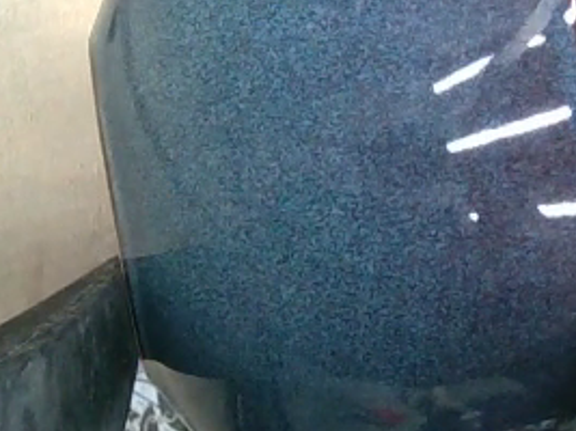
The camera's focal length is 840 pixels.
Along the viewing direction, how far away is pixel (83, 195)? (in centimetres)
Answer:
31.4
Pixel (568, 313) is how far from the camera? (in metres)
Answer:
0.108
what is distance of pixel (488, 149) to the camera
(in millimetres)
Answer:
105
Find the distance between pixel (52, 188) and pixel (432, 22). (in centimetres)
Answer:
22.2
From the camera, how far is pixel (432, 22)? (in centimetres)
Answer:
10.7
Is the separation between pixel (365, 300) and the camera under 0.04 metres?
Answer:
no
